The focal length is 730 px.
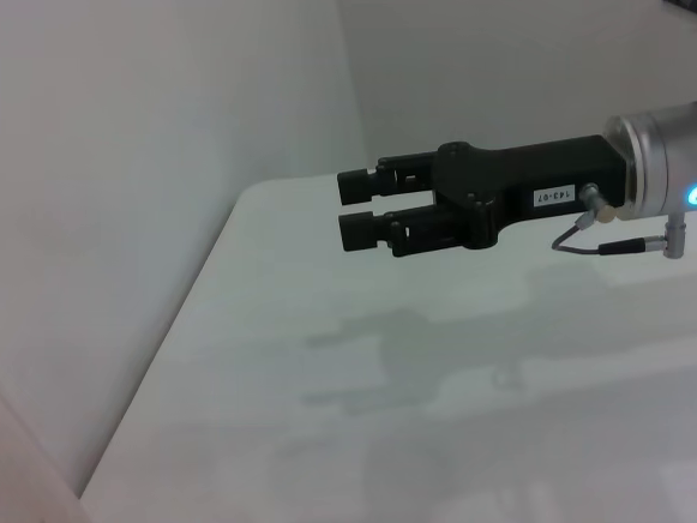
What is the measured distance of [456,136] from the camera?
3.392 ft

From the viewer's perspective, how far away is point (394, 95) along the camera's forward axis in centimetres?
101.3

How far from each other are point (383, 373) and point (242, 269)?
0.180 meters

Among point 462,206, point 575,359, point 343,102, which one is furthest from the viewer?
point 343,102

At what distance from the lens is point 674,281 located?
48.1 cm

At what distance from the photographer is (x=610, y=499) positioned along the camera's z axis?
36.3 cm

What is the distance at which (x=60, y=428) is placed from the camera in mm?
424

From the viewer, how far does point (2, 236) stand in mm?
385

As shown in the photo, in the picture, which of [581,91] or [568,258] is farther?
[581,91]

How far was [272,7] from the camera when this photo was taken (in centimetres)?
74.7

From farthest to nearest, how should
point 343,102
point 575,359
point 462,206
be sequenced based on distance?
1. point 343,102
2. point 575,359
3. point 462,206

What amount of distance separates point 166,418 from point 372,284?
174 millimetres

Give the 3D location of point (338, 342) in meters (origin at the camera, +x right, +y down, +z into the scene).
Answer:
(-0.007, 0.055, 0.497)

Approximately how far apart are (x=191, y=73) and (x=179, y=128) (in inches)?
2.05

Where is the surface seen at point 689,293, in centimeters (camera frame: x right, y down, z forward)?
(21.7, 2.0, 47.0)

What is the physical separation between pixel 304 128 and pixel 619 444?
54.1 cm

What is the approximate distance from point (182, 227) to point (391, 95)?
0.522 meters

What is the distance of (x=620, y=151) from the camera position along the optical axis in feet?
1.151

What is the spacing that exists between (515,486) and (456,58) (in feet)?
2.321

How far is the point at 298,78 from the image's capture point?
2.669ft

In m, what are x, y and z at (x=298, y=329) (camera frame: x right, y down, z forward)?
(-0.036, 0.048, 0.516)

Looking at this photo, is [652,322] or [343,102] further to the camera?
[343,102]

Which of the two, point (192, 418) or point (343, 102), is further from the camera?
point (343, 102)
